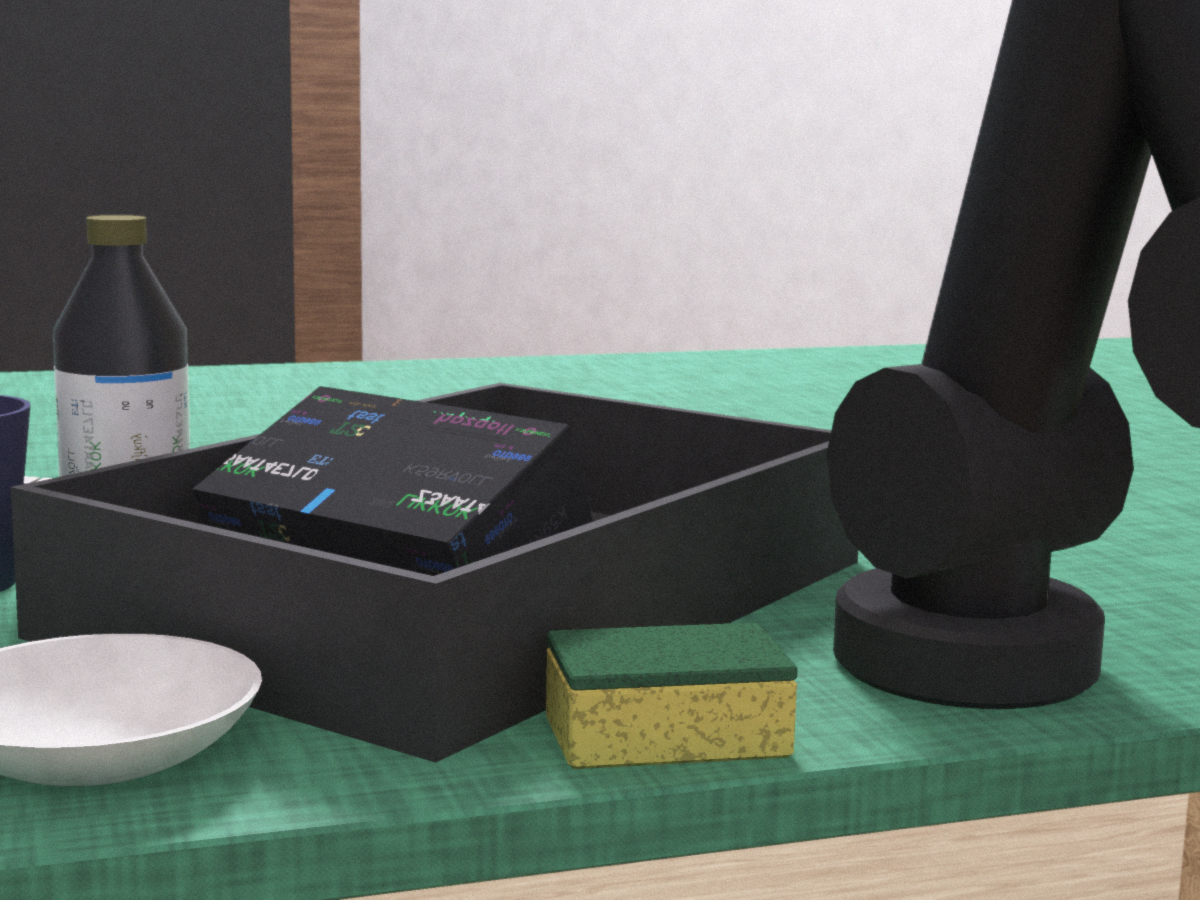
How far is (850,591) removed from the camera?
84.5 cm

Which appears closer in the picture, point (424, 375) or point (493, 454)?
point (493, 454)

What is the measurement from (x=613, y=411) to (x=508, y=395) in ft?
0.266

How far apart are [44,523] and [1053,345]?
0.467 m

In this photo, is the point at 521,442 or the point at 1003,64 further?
the point at 521,442

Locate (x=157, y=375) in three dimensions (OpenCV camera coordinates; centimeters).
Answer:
(-22.9, -3.9, 92.5)

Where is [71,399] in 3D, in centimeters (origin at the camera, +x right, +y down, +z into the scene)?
(-27.3, -2.6, 92.2)

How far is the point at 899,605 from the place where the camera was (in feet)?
2.704

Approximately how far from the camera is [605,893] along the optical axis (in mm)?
2159

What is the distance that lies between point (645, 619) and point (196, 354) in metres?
1.711

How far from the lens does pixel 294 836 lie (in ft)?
2.138

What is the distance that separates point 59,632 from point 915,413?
41.1 centimetres

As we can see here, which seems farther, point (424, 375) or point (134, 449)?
point (424, 375)

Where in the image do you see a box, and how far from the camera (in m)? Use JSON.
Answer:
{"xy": [399, 482], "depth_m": 0.851}

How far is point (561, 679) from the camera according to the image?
2.383 feet

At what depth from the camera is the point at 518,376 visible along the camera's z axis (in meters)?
1.619

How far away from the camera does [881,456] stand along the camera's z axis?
0.808m

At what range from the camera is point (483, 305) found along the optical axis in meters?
4.730
